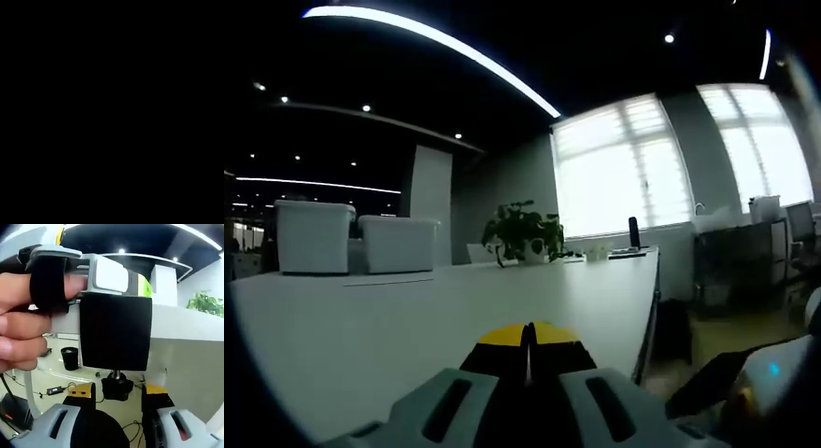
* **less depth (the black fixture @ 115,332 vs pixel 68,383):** The black fixture @ 115,332
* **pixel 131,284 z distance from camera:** 3.2 inches
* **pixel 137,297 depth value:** 2.3 inches
